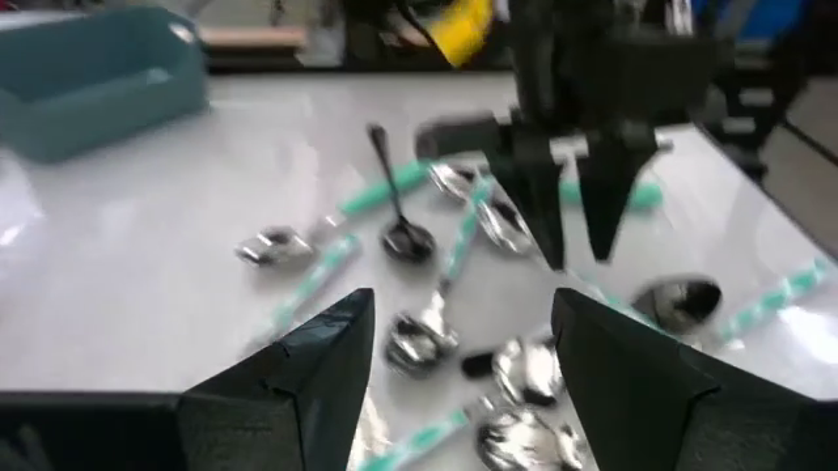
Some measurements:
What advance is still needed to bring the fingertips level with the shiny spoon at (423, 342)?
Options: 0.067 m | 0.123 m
0.123 m
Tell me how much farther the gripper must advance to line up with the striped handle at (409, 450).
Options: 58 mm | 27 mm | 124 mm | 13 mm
58 mm
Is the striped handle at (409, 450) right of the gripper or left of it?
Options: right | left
left
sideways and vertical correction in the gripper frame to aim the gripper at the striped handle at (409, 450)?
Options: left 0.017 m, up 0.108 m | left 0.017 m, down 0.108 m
left 0.017 m, down 0.108 m
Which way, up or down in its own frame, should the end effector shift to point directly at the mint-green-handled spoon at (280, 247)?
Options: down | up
down
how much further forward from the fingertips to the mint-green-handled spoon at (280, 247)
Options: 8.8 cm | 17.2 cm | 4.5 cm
17.2 cm
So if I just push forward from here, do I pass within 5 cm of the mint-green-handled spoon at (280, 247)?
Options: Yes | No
No
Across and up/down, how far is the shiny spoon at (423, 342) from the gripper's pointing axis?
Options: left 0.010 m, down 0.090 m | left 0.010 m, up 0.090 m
left 0.010 m, down 0.090 m
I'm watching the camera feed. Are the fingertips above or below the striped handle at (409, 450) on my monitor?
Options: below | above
above
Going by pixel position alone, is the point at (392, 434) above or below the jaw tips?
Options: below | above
below
